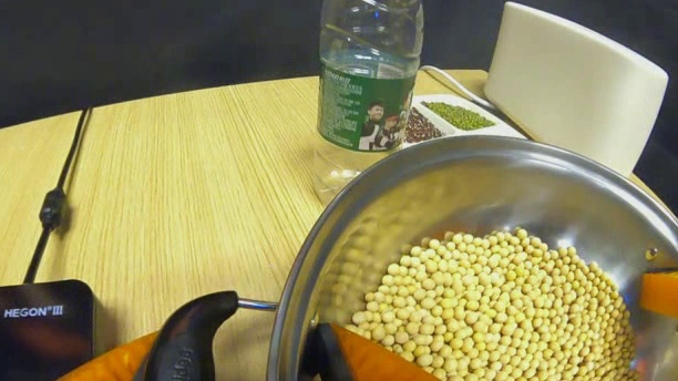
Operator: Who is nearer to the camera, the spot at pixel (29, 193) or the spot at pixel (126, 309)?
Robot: the spot at pixel (126, 309)
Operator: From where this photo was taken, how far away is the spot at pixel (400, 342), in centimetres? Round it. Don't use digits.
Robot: sixteen centimetres
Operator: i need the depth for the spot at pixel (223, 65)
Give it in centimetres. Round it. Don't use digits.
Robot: forty-one centimetres
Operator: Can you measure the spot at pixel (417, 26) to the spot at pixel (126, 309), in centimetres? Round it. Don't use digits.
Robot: twenty-four centimetres
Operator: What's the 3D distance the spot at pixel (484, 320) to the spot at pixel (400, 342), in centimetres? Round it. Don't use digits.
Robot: five centimetres
